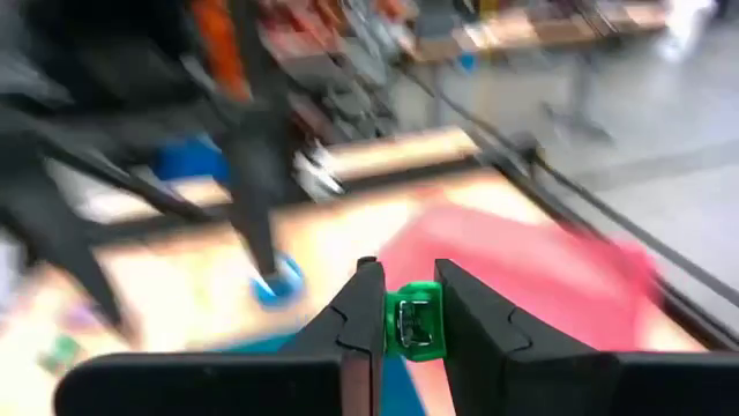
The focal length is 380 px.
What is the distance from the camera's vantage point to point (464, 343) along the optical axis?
0.248ft

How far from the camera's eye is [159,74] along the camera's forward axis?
0.15 metres

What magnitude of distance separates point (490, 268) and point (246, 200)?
14.45 inches

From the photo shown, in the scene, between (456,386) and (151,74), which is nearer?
(456,386)

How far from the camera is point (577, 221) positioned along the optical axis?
0.49 m

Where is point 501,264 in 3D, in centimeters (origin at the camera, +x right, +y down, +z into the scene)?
(16.2, 6.5, 46.0)

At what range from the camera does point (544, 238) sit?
426 millimetres

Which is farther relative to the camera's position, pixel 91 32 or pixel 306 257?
pixel 306 257

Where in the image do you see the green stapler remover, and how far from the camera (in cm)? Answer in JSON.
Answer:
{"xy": [412, 324], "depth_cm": 8.8}

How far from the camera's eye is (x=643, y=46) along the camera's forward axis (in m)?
4.05

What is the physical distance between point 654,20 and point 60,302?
3.20 meters

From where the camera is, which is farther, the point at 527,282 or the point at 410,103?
the point at 410,103

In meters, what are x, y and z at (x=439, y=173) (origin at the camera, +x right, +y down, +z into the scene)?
(0.118, -0.064, 0.641)

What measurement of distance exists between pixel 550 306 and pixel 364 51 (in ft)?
6.44

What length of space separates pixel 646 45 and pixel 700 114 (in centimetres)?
167.4

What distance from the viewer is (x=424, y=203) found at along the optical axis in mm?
588

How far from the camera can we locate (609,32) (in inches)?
92.97

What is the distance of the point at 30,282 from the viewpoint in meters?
0.50
